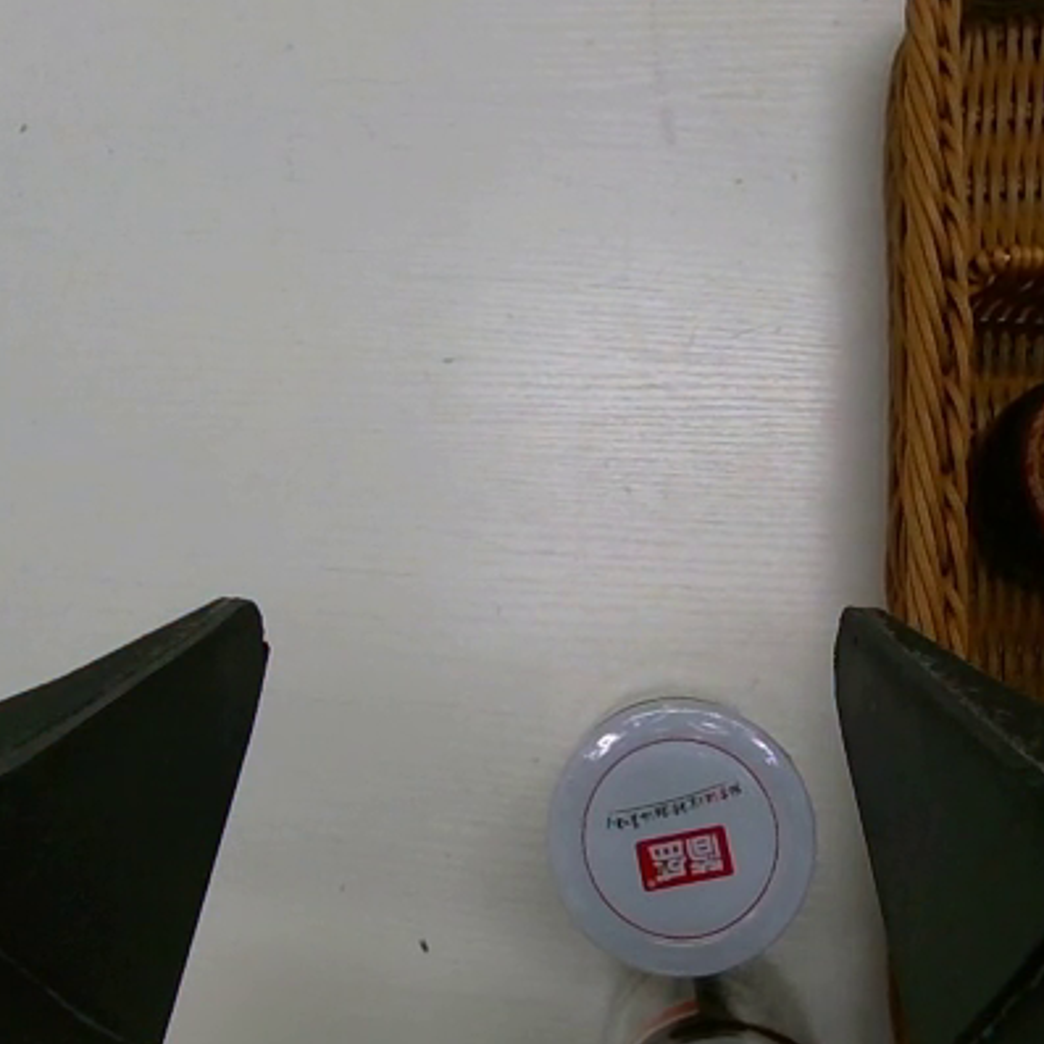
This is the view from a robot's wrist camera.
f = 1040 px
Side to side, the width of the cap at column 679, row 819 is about 5.9 cm.
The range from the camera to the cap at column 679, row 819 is 23.3 cm.
